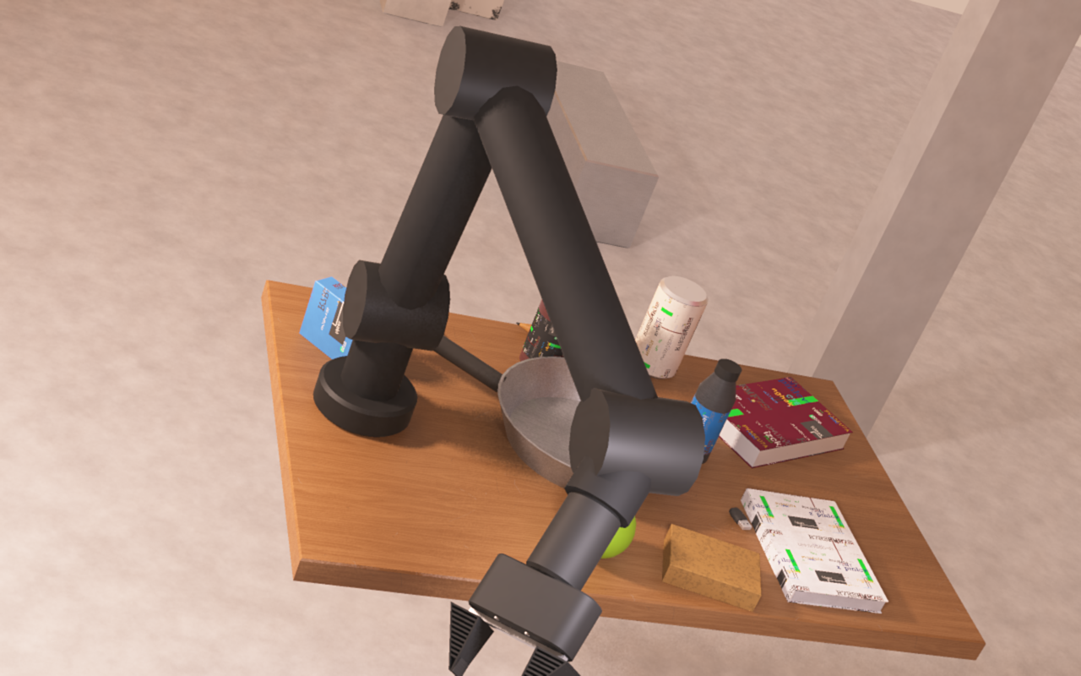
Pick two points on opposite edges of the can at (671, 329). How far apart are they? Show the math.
Actual span: about 6.4 cm
Opposite edges: (645, 317), (691, 338)
Apparent span = sqrt((691 - 645)^2 + (338 - 317)^2) = 51 px
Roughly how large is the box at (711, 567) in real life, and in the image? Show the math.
Actual span: about 11.2 cm
Opposite edges: (663, 551), (760, 584)
Apparent span = sqrt((760 - 663)^2 + (584 - 551)^2) = 102 px
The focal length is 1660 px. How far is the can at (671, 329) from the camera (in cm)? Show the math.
Distance from the camera = focal length * actual span / apparent span = 1660 * 6.4 / 51 = 208.3 cm
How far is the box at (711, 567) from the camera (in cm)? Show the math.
Distance from the camera = focal length * actual span / apparent span = 1660 * 11.2 / 102 = 182.3 cm
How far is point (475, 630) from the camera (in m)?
1.44
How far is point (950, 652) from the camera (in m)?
1.90
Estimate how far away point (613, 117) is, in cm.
411.7
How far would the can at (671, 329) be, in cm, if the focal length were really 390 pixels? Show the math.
Distance from the camera = focal length * actual span / apparent span = 390 * 6.4 / 51 = 48.9 cm
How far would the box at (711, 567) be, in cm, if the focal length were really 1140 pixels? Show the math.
Distance from the camera = focal length * actual span / apparent span = 1140 * 11.2 / 102 = 125.2 cm
